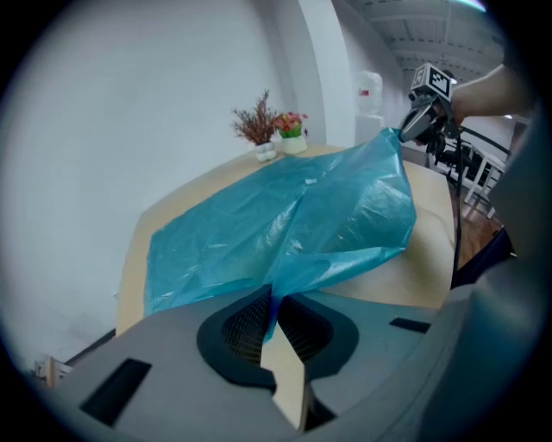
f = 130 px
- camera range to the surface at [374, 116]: 93 centimeters
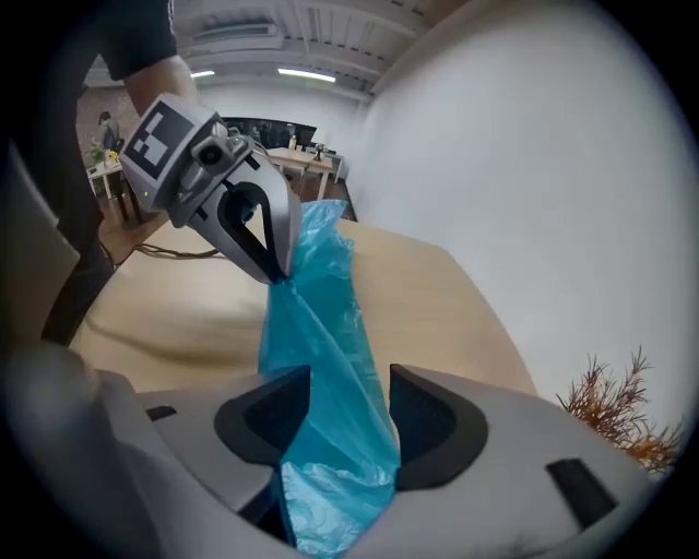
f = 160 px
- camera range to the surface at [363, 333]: 25 centimeters
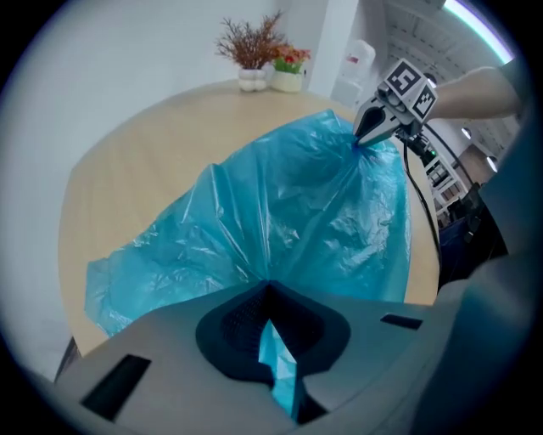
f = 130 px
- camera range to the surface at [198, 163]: 17 centimeters
